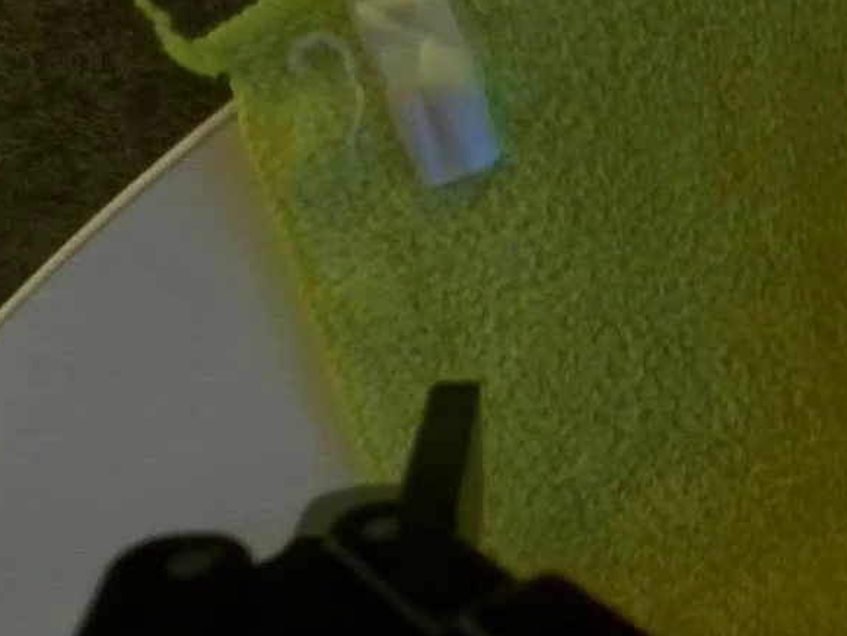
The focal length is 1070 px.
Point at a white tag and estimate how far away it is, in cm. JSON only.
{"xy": [426, 83], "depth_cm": 20.8}
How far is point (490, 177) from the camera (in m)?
0.214
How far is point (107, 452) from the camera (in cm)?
25.4
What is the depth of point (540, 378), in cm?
23.0
